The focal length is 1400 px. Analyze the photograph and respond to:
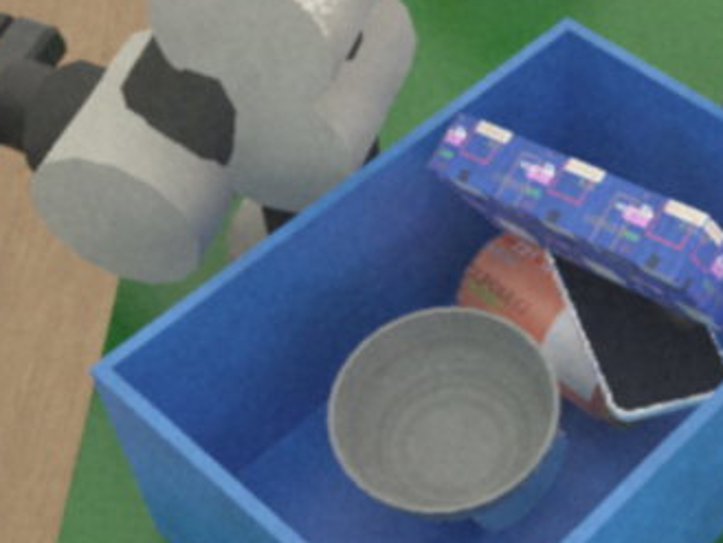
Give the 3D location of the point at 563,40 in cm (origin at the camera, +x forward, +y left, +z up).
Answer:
(90.3, -13.0, 14.9)

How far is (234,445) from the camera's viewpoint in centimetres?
88.3

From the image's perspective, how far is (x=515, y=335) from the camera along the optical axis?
788 millimetres

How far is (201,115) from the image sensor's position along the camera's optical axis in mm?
833

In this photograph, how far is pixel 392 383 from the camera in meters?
0.818

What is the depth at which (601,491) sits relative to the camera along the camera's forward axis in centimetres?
86.8

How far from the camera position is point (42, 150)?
2.930 feet

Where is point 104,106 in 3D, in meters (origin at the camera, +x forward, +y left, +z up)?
(0.858, 0.151, 0.097)

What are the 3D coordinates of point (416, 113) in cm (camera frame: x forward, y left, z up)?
(110.6, -4.3, 12.4)

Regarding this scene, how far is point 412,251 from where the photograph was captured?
909 millimetres

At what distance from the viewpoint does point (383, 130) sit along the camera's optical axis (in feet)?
3.599

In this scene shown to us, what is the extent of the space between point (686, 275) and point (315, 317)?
24.1 cm

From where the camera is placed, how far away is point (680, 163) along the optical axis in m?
0.891
